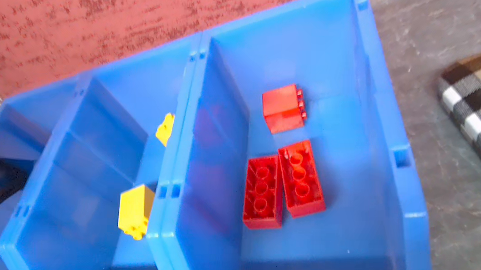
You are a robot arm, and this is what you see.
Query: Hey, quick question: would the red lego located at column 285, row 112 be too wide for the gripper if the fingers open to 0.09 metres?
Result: No
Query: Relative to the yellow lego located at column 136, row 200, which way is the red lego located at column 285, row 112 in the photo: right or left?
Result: right
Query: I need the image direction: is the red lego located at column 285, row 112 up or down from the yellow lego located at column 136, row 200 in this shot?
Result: up
